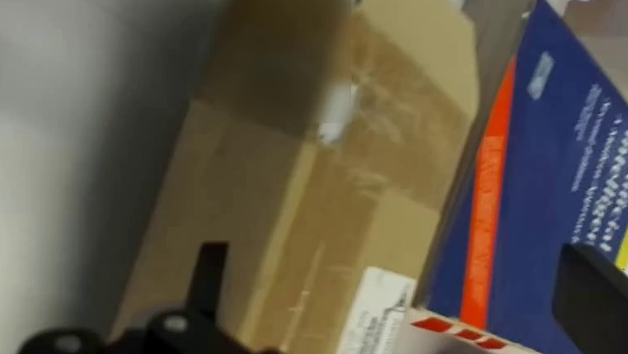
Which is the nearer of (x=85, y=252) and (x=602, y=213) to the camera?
(x=85, y=252)

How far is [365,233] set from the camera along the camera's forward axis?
253mm

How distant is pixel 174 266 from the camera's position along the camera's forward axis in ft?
0.677

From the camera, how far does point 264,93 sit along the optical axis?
0.211m

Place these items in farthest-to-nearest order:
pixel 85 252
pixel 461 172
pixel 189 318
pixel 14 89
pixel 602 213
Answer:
pixel 602 213 > pixel 461 172 > pixel 85 252 > pixel 14 89 > pixel 189 318

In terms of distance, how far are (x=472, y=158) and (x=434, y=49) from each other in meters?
0.073

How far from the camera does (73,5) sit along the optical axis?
0.213 meters

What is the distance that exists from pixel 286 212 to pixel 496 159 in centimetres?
16.2

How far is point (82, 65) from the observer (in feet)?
0.713

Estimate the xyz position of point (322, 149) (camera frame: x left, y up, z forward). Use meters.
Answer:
(-0.003, 0.010, 0.218)

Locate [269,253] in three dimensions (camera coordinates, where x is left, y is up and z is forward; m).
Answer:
(0.015, -0.027, 0.208)

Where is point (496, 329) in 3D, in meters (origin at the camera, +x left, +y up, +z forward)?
(-0.107, -0.090, 0.362)

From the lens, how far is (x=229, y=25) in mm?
213

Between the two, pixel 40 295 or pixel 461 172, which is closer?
pixel 40 295

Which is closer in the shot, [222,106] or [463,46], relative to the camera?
[222,106]

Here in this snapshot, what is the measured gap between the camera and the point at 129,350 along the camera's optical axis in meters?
0.111

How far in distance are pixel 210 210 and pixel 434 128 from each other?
0.393ft

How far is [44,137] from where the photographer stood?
21.3cm

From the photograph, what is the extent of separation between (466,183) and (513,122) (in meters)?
0.048

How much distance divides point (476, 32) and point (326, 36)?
16.3 cm

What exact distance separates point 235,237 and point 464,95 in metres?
0.144

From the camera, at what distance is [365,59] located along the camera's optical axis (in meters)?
0.227

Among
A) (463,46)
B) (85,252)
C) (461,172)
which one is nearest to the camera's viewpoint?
(85,252)
